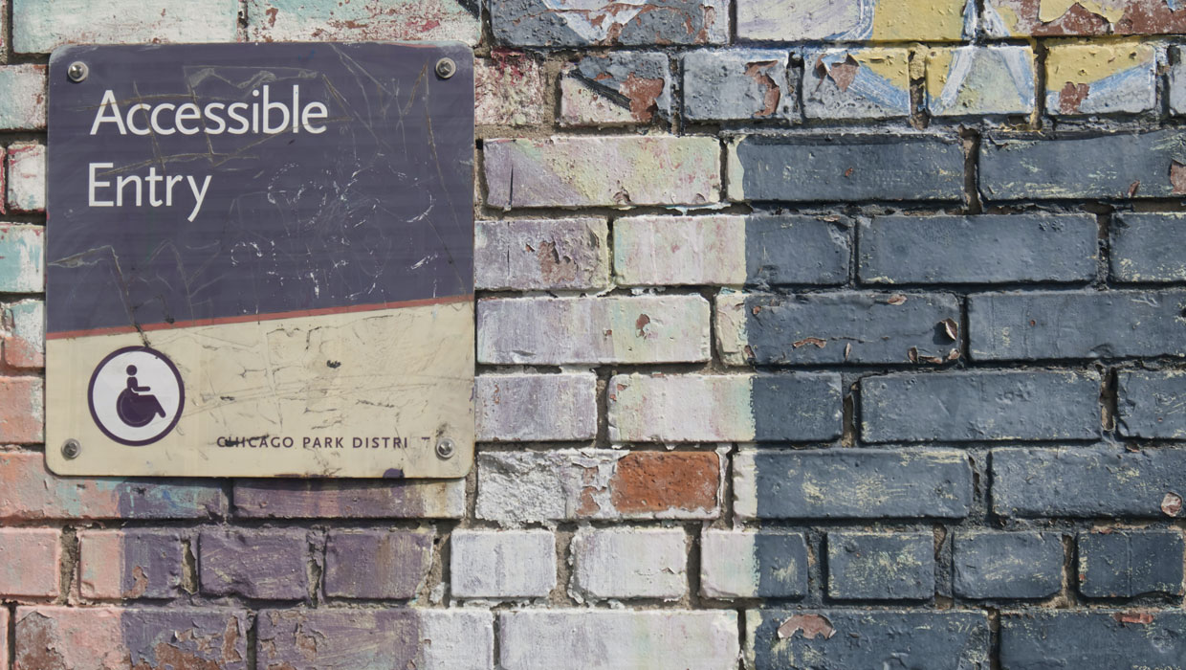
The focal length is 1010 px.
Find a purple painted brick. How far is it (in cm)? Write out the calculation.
Location: (376, 562)
Opposite edges: (325, 567), (430, 557)
Apparent span = sqrt((430 - 325)^2 + (567 - 557)^2) = 105 px
True span: about 9.1 cm
Depth = focal length * true span / apparent span = 1010 * 9.1 / 105 = 87.5 cm
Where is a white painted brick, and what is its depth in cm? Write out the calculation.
Location: (594, 328)
Opposite edges: (478, 331), (706, 328)
Apparent span = sqrt((706 - 478)^2 + (331 - 328)^2) = 228 px
True span: about 19.5 cm
Depth = focal length * true span / apparent span = 1010 * 19.5 / 228 = 86.4 cm
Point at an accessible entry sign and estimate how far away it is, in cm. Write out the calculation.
Location: (260, 261)
Opposite edges: (203, 475), (317, 44)
Apparent span = sqrt((317 - 203)^2 + (475 - 44)^2) = 446 px
True span: about 38.5 cm
Depth = focal length * true span / apparent span = 1010 * 38.5 / 446 = 87.2 cm
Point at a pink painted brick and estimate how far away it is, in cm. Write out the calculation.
Location: (603, 171)
Opposite edges: (488, 173), (720, 168)
Apparent span = sqrt((720 - 488)^2 + (173 - 168)^2) = 232 px
True span: about 20.1 cm
Depth = focal length * true span / apparent span = 1010 * 20.1 / 232 = 87.5 cm
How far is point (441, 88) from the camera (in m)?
0.88
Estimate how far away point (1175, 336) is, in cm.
85.4
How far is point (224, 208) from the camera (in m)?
0.87
